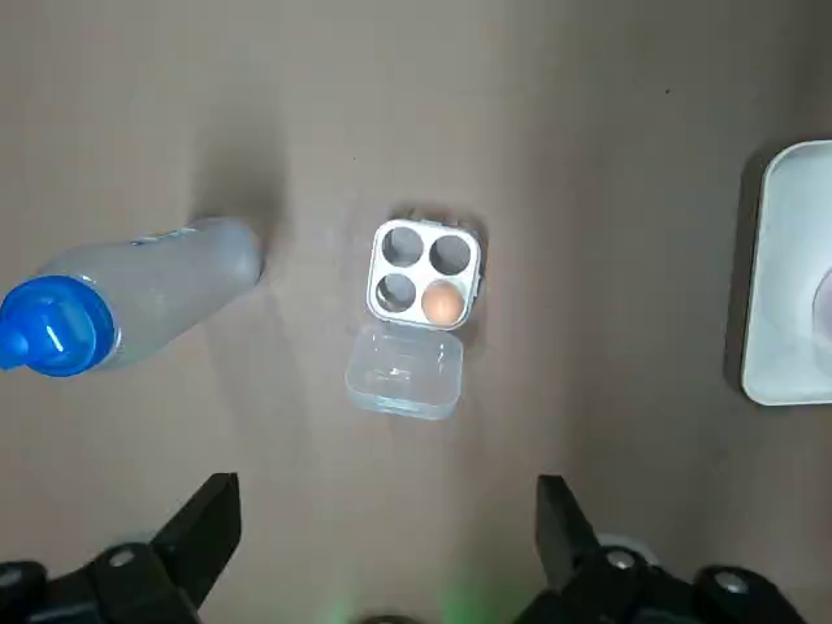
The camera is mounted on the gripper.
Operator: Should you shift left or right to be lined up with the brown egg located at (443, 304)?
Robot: Going by the photo, right.
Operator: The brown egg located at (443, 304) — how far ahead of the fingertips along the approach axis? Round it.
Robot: Still 33 cm.
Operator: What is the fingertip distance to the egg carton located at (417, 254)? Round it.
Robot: That's about 37 cm.
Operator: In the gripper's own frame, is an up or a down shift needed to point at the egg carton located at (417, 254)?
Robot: It's up.
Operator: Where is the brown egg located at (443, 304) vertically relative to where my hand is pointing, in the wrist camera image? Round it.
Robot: 2 cm up in the tool frame.
